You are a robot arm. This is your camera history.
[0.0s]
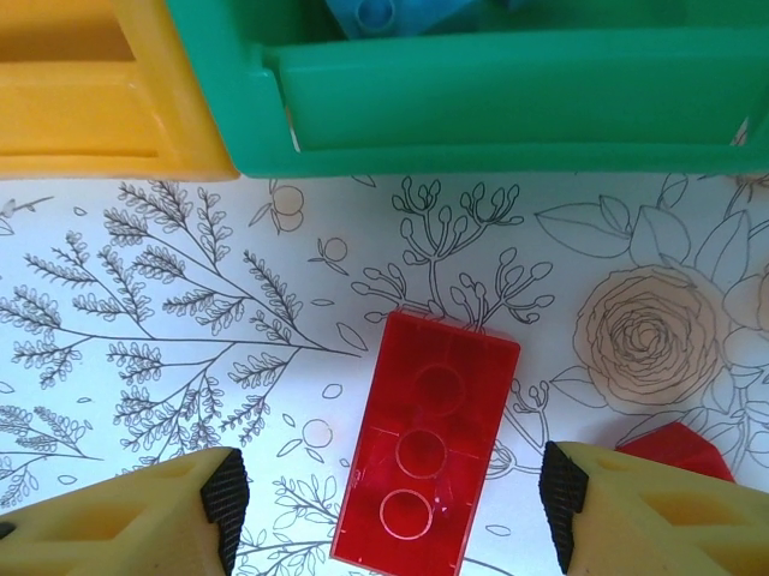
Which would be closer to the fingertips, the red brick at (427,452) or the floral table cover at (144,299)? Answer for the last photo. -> the red brick
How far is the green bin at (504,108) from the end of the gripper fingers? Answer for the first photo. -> 74 mm
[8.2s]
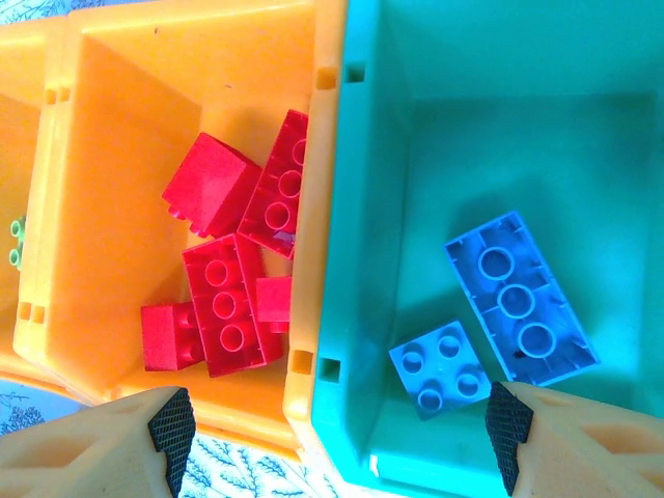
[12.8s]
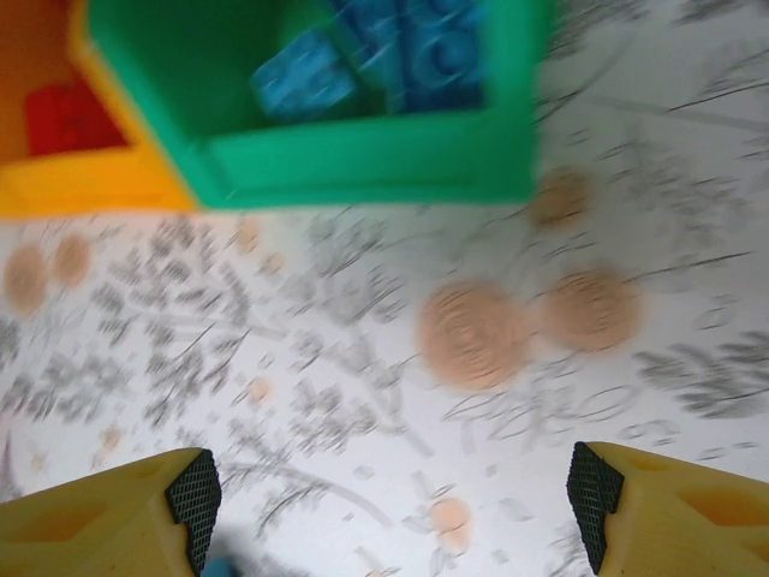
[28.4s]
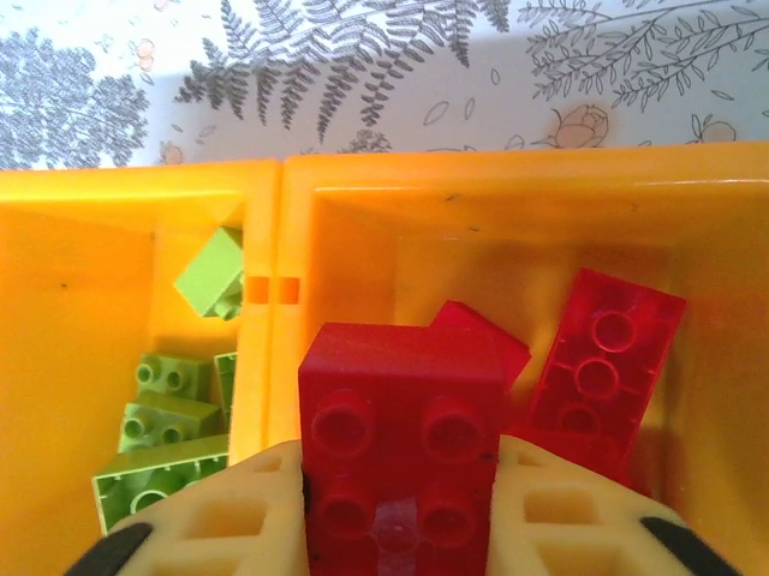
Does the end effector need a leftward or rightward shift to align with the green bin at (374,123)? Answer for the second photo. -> right
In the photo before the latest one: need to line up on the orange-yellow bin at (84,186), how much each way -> left 125 mm, up 29 mm
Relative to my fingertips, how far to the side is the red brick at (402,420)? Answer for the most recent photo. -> right 1 mm
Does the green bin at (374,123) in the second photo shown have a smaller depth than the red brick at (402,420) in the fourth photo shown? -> no
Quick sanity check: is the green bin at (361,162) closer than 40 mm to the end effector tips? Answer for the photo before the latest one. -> no
